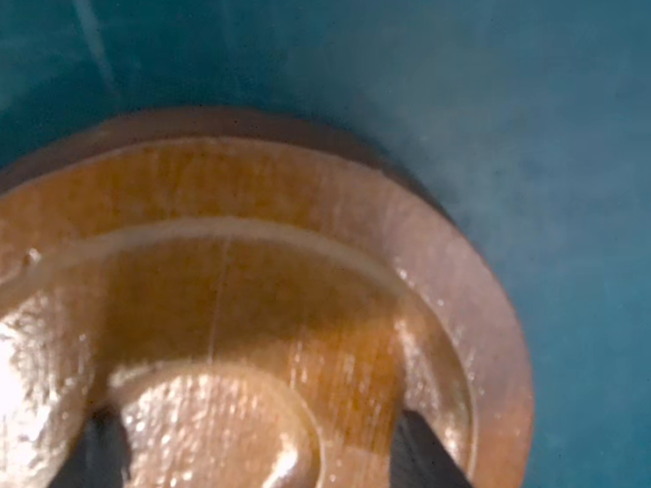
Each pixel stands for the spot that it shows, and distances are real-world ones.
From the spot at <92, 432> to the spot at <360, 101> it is 0.06 metres.
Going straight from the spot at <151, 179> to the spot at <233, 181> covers 0.01 metres.
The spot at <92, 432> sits 0.09 metres from the camera.
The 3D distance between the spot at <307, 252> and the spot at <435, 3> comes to 0.04 metres.
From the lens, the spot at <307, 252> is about 0.08 metres away.
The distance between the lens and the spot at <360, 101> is 0.09 metres.
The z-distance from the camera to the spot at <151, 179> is 0.07 metres.
